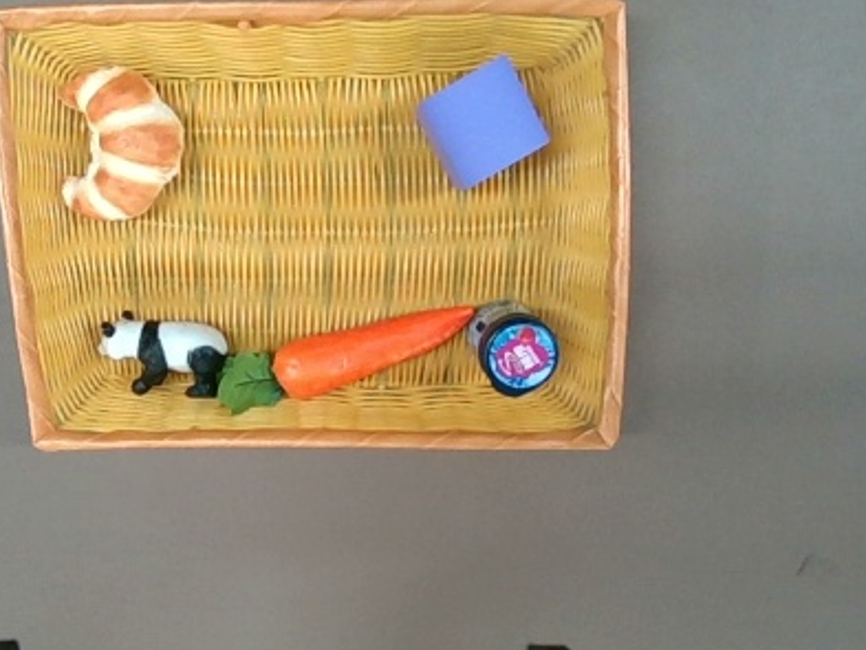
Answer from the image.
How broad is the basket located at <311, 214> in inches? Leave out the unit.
10.9

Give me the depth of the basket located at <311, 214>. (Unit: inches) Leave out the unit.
23.7

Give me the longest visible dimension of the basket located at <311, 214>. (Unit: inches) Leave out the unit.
15.6

